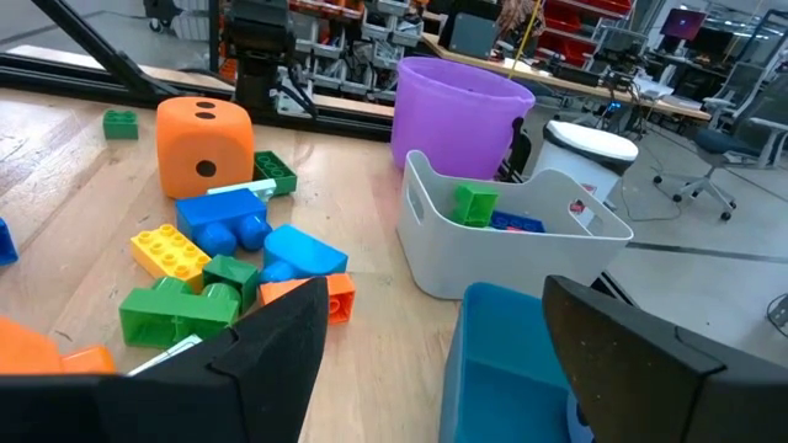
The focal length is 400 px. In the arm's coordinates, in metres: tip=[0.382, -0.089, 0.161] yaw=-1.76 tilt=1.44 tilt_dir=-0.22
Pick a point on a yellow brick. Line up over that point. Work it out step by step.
Yellow brick: at (165, 252)
Where the gripper would land: below the picture
Gap right in the picture ≈ -0.158 m
Gap up in the picture ≈ 0.160 m
Picture right, in the arm's axes = (cos(yaw), sin(yaw)) = (cos(-1.76), sin(-1.76)) = (-0.188, -0.982)
Picture up, in the arm's axes = (-sin(yaw), cos(yaw)) = (0.982, -0.188)
Move = gap right * picture right + gap up * picture up = -0.158 * (-0.188, -0.982) + 0.160 * (0.982, -0.188) = (0.187, 0.125) m
Target = tip + move = (0.382, -0.089) + (0.187, 0.125) = (0.569, 0.036) m
Distance to move = sqrt(0.187^2 + 0.125^2) = 0.225 m
Lined up before the move (within 0.02 m)? 0.225 >= 0.02, so no
